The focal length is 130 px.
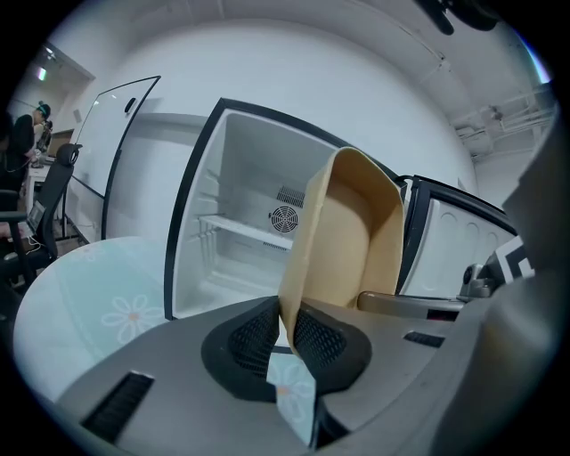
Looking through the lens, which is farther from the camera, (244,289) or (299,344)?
(244,289)

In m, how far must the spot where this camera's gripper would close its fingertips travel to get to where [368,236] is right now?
0.111

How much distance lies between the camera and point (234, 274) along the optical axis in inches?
16.70

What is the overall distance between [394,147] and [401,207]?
1.004 m

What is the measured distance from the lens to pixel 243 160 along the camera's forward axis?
0.348m

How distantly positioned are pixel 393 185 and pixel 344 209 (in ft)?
0.221

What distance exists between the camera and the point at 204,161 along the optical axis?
190mm

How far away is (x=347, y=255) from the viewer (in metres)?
0.140

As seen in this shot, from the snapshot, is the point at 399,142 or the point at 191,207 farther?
the point at 399,142

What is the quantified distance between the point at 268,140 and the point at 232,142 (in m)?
0.078

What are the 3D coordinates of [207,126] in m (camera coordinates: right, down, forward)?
(-0.130, -0.172, 0.177)

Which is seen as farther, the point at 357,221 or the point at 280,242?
the point at 280,242

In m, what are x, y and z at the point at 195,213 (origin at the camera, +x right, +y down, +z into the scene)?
(-0.162, -0.027, 0.218)

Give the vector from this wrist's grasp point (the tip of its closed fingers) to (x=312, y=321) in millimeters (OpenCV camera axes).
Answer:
(9, 4, -38)

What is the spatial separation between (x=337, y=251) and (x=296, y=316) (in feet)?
0.264

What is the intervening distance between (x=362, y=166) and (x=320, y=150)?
0.128 metres

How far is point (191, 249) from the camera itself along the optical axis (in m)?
0.235

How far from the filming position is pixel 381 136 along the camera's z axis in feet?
2.245

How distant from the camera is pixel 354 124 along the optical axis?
2.166 ft

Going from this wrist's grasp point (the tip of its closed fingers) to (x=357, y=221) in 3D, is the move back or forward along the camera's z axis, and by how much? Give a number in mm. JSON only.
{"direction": "forward", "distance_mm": 36}

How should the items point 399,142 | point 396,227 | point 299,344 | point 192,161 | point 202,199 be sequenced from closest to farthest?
point 299,344
point 396,227
point 192,161
point 202,199
point 399,142

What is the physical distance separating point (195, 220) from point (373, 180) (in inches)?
11.23

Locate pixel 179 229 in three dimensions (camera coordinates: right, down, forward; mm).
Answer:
(-178, 2, 194)

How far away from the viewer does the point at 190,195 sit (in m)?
0.191

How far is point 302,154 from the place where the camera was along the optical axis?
25.4 centimetres

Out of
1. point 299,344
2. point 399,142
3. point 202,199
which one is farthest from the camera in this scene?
point 399,142

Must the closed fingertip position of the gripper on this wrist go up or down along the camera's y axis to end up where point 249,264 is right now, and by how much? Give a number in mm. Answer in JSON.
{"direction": "down", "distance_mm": 68}
